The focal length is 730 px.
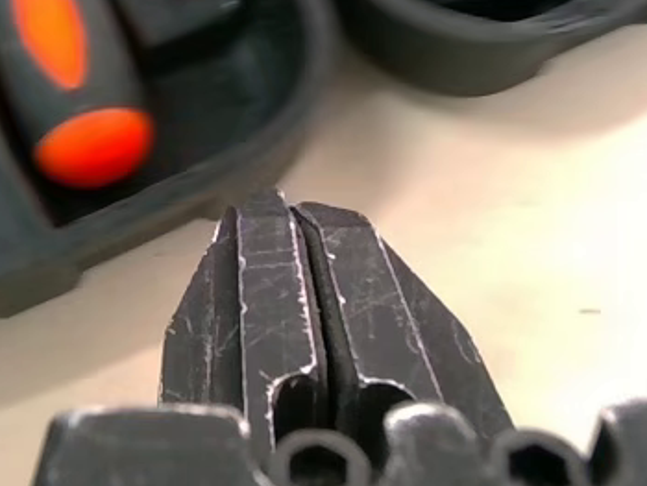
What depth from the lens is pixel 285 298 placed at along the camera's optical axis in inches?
2.89

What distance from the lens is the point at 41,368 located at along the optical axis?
0.14 meters

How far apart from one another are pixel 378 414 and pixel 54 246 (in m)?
0.08

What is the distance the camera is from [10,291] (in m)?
0.13

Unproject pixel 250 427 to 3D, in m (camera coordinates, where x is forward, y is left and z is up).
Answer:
(0.061, 0.006, -0.015)

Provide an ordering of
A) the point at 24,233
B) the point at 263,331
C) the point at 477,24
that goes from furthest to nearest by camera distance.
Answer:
the point at 477,24 → the point at 24,233 → the point at 263,331

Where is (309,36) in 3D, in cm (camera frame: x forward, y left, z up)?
(14.2, 0.3, 4.1)

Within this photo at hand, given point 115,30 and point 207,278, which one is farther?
point 115,30

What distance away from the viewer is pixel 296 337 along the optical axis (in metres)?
0.07

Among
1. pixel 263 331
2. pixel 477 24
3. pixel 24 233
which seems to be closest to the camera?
pixel 263 331

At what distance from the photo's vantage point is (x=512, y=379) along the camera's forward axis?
0.480ft

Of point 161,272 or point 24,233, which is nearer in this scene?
point 24,233

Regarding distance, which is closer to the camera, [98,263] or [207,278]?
[207,278]

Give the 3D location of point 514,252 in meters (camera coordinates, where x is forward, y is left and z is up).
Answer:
(0.156, -0.039, -0.002)

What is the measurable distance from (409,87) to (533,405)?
7.2cm

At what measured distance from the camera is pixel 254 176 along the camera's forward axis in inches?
5.35

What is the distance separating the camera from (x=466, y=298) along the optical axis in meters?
0.15

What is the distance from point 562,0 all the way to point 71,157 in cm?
11.0

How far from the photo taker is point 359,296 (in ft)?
0.25

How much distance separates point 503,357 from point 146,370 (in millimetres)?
69

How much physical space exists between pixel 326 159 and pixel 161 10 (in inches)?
1.93

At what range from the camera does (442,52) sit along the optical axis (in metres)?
0.15
